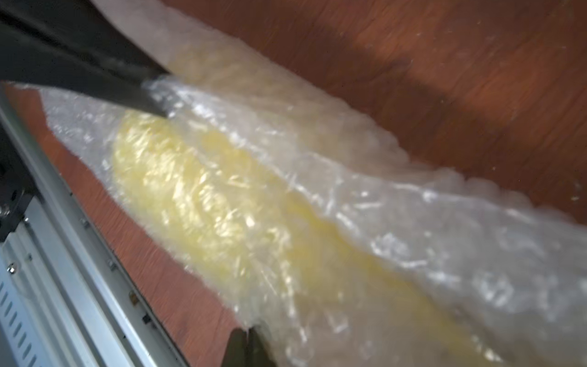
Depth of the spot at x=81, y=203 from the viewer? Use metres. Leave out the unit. 0.223
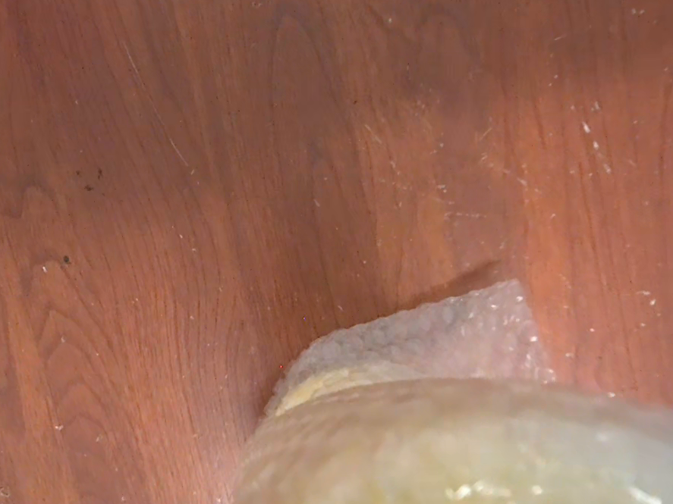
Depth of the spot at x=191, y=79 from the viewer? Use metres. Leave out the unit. 0.231
